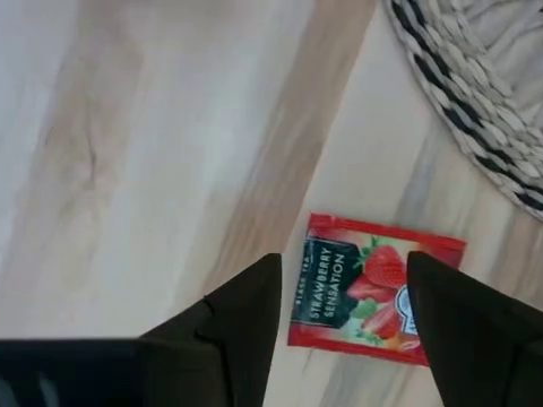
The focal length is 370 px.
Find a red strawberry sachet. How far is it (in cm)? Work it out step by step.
Pixel: (352, 318)
Opposite edges: (364, 354), (387, 227)
Size in the image = sqrt((387 - 364)**2 + (354 - 227)**2) = 129 px
Physical size ~ 6.3 cm
Depth = focal length * physical size / size in the image = 370 * 6.3 / 129 = 18.1 cm
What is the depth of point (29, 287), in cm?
17.8
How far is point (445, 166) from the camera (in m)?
0.17
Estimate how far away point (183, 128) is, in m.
0.17
